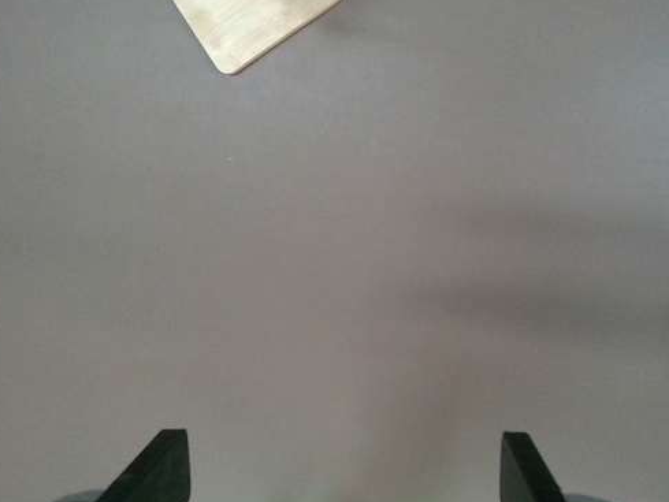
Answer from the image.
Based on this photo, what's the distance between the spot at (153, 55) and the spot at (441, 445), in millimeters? 579
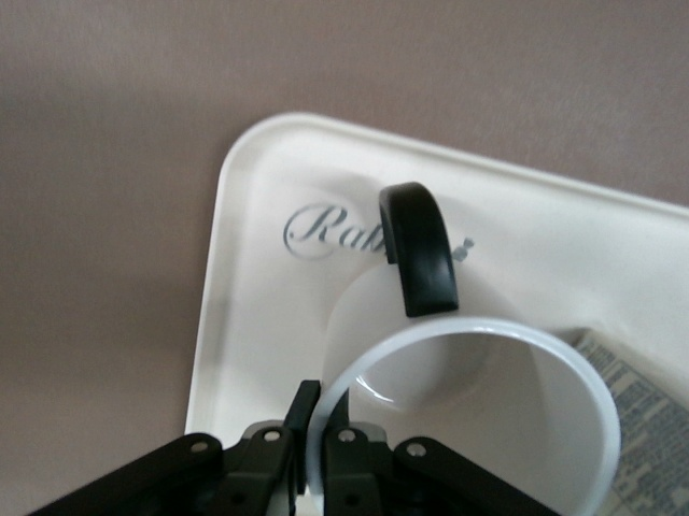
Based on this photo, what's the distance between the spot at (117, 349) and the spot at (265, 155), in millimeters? 122
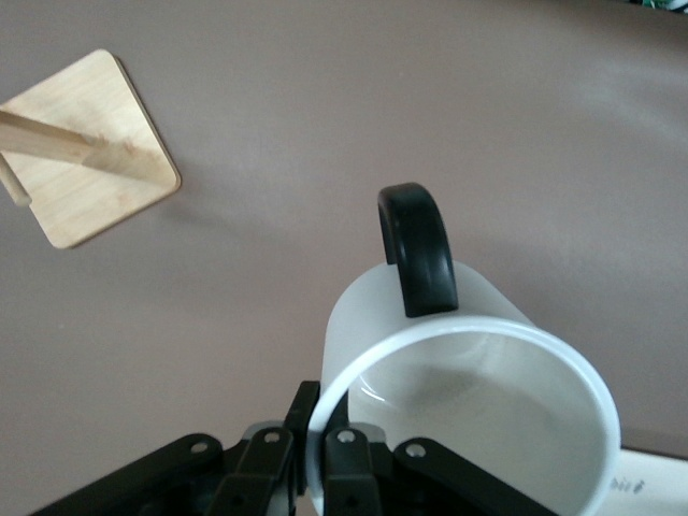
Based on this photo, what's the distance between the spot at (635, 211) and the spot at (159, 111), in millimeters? 513
